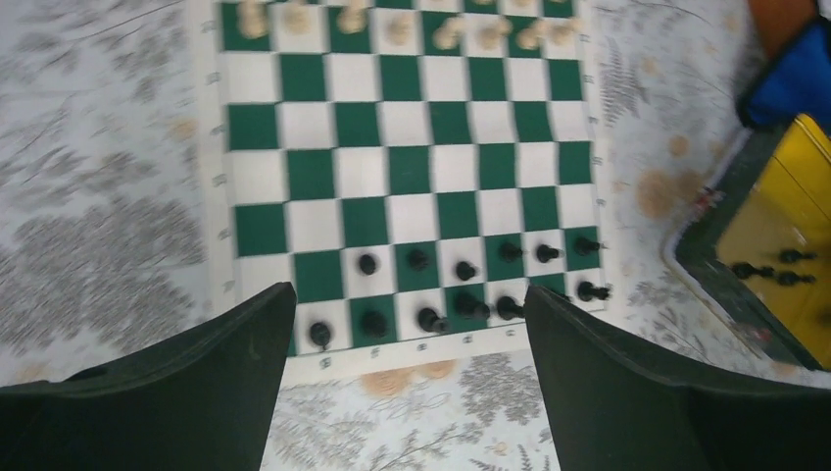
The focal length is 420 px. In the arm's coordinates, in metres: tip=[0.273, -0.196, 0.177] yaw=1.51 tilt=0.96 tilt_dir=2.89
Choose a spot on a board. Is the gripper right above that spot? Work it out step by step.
Board: at (385, 149)
Spot straight below the gripper: (354, 279)
Offset right in the image ~ 0.022 m
Offset up in the image ~ 0.099 m
Image right, in the arm's axes = (cos(yaw), sin(yaw)) = (cos(1.51), sin(1.51)) = (0.061, 0.998)
Image up, in the arm's axes = (-sin(yaw), cos(yaw)) = (-0.998, 0.061)
Move = offset right * image right + offset up * image up = 0.022 * (0.061, 0.998) + 0.099 * (-0.998, 0.061) = (-0.097, 0.028) m
Target = tip + move = (0.273, -0.196) + (-0.097, 0.028) = (0.176, -0.168) m
Length of the move = sqrt((-0.097)**2 + 0.028**2) = 0.101 m
Lined up (within 0.02 m)? 0.101 >= 0.02, so no
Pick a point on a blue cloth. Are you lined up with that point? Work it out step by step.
Blue cloth: at (789, 92)
Spot straight below the gripper: (354, 279)
Offset right in the image ~ 0.389 m
Offset up in the image ~ 0.170 m
Image right, in the arm's axes = (cos(yaw), sin(yaw)) = (cos(1.51), sin(1.51)) = (0.061, 0.998)
Image up, in the arm's axes = (-sin(yaw), cos(yaw)) = (-0.998, 0.061)
Move = offset right * image right + offset up * image up = 0.389 * (0.061, 0.998) + 0.170 * (-0.998, 0.061) = (-0.146, 0.399) m
Target = tip + move = (0.273, -0.196) + (-0.146, 0.399) = (0.127, 0.203) m
Length of the move = sqrt((-0.146)**2 + 0.399**2) = 0.425 m
Lined up (within 0.02 m)? 0.425 >= 0.02, so no
